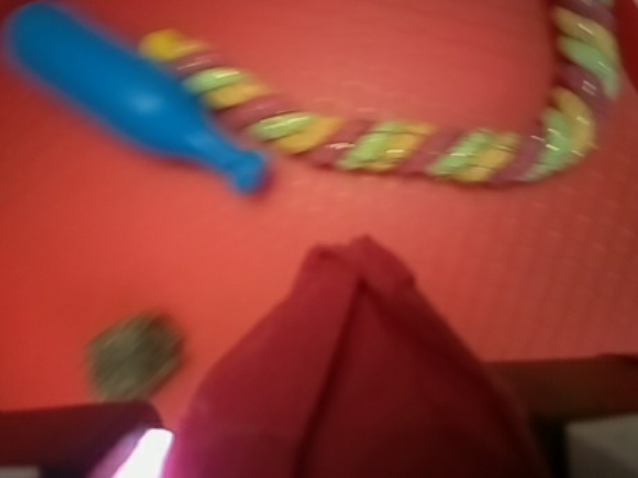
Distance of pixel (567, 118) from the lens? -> 6.0 inches
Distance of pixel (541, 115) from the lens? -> 6.5 inches
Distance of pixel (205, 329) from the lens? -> 7.2 inches
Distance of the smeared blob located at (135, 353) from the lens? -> 6.4 inches
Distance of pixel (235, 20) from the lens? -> 7.0 inches
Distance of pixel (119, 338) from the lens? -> 6.4 inches
